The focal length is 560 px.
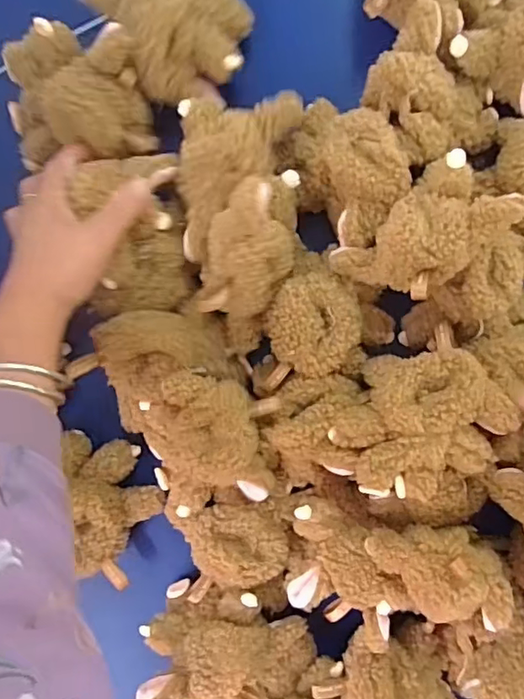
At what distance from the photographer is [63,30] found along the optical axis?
1.494 ft

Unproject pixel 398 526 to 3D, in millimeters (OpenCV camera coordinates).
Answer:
(112, 146, 440)

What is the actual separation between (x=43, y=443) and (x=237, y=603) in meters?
0.207

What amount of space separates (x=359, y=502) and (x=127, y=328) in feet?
0.763

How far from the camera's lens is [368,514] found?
1.472ft

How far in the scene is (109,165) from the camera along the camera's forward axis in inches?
17.96

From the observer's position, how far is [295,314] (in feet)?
1.407

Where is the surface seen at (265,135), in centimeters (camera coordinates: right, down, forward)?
(0.4, -16.2, 44.4)

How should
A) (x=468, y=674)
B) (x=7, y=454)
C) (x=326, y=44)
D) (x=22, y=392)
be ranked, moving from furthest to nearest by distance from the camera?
(x=326, y=44), (x=468, y=674), (x=22, y=392), (x=7, y=454)

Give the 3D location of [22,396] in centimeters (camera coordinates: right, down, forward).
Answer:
(-14.9, 3.0, 36.1)

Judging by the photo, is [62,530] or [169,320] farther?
[169,320]

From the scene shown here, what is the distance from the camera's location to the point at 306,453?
432 millimetres

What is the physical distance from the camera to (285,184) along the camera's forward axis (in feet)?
1.440

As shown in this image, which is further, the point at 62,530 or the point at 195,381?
the point at 195,381

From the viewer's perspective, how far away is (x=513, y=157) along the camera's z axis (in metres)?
0.426

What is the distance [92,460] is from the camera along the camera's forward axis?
0.489 m

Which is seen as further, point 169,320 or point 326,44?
point 326,44

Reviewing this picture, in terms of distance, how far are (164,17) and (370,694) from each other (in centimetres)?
53.9

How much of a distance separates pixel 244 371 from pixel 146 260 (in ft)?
0.393

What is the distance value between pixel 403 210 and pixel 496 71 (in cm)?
15.0

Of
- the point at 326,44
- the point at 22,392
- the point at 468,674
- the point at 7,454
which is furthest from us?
the point at 326,44

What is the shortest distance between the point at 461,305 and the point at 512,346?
0.167 feet

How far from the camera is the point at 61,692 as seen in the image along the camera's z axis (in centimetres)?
25.2
